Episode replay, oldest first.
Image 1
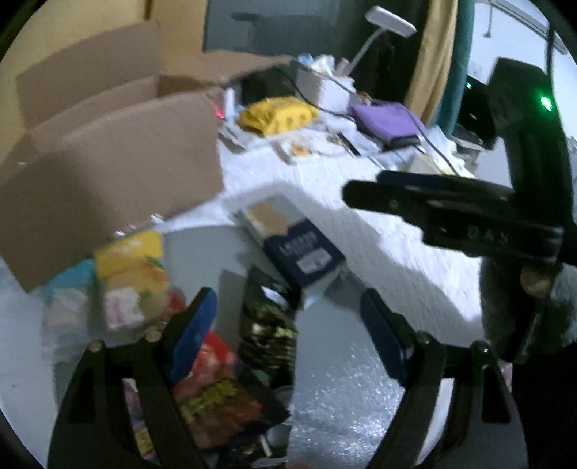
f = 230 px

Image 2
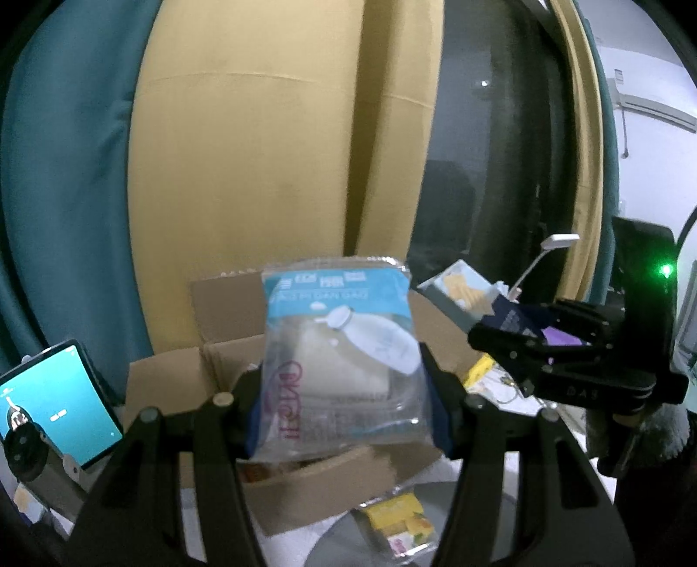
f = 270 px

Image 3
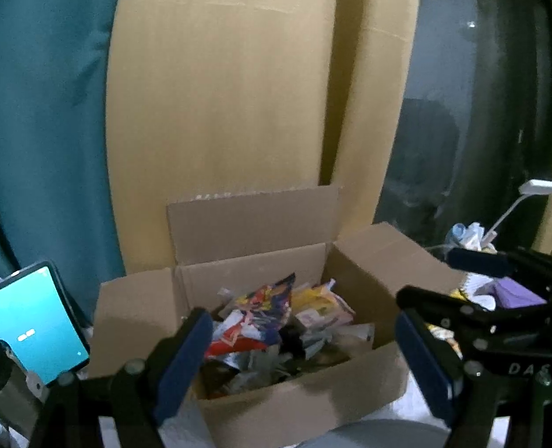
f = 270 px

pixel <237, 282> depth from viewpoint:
43.5 centimetres
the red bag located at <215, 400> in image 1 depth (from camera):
8.9 centimetres
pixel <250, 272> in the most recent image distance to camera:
43.6 centimetres
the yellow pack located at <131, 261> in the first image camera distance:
14.8 centimetres
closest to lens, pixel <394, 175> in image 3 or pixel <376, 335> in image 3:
pixel <376, 335> in image 3
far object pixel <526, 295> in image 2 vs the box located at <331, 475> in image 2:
pixel <526, 295> in image 2
